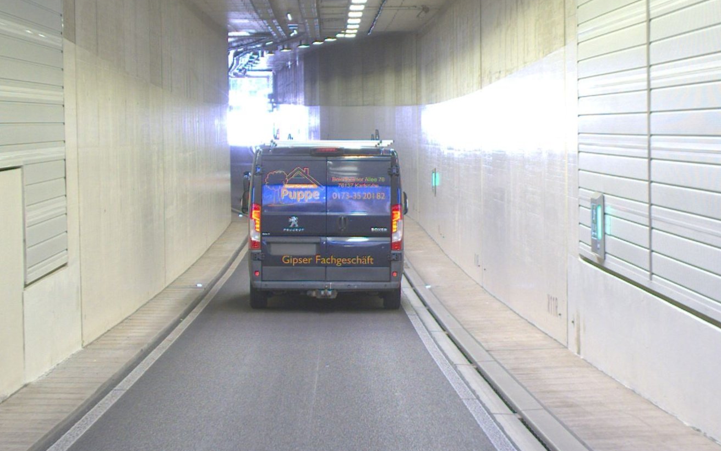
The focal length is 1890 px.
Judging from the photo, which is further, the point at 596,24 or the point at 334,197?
the point at 334,197

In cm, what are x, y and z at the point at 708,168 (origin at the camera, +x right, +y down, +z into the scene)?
(226, -37, 1229)

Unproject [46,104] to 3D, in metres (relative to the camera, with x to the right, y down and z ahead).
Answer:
(-2.62, -1.00, 15.70)

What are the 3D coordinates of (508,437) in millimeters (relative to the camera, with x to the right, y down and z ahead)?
(1017, 1445, 12956)

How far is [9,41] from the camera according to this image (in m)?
14.1

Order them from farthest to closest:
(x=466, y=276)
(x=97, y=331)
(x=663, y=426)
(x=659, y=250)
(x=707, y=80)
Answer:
(x=466, y=276)
(x=97, y=331)
(x=659, y=250)
(x=663, y=426)
(x=707, y=80)

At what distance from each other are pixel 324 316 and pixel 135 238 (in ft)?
11.0

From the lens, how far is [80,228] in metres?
17.7

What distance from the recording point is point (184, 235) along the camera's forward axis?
1153 inches

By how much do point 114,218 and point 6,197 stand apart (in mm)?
6626

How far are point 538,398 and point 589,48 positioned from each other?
4.23 meters

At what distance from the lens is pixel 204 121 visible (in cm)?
3414

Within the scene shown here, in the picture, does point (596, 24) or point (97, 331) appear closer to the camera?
point (596, 24)

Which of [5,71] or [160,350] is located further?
[160,350]

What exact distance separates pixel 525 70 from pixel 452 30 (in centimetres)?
1683

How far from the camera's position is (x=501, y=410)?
47.2ft

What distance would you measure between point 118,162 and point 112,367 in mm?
4275

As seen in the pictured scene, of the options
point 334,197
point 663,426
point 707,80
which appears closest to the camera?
point 707,80

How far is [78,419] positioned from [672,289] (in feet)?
14.4

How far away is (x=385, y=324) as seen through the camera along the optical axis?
76.0 ft

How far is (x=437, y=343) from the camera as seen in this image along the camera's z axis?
20.6 meters

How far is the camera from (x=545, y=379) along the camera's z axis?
16.6 metres

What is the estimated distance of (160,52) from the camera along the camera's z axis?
2576cm
